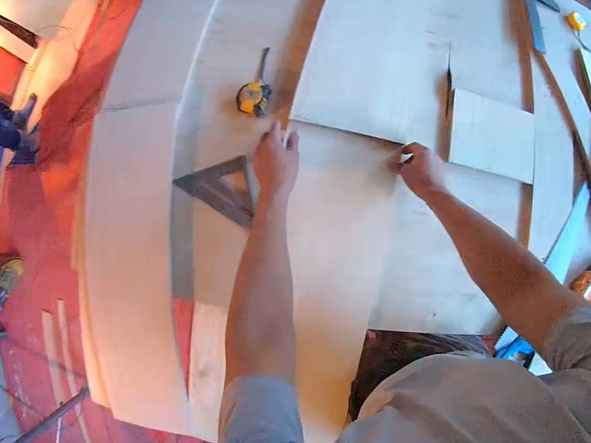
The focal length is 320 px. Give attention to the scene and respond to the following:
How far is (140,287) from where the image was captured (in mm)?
1128

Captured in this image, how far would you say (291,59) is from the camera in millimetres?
670

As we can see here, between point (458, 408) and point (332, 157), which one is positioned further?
point (332, 157)

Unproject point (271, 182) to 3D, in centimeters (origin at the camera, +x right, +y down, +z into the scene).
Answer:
(-4.2, -6.6, 55.1)

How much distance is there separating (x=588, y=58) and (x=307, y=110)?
944 millimetres

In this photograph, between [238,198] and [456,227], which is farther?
[238,198]

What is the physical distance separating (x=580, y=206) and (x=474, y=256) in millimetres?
542

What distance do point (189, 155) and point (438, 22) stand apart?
709mm

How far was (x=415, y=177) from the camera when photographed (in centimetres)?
57.9

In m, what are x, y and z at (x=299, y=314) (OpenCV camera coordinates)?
(0.006, 0.209, 0.709)

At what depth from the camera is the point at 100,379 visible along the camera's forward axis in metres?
0.67

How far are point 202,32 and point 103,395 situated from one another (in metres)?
0.99

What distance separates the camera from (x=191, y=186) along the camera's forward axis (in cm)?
70.2

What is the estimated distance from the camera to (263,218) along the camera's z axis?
1.652 feet

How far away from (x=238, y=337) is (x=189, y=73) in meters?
0.62

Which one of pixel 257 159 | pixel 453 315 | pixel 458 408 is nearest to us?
pixel 458 408

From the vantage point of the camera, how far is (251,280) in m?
0.44

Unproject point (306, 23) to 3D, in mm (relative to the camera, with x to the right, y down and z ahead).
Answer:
(8, -472, 667)

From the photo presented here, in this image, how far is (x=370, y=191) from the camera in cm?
66.3

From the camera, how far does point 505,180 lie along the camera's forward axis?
64.2cm

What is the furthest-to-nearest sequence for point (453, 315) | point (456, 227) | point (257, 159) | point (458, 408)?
point (453, 315)
point (257, 159)
point (456, 227)
point (458, 408)

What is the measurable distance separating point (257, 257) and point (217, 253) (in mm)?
267
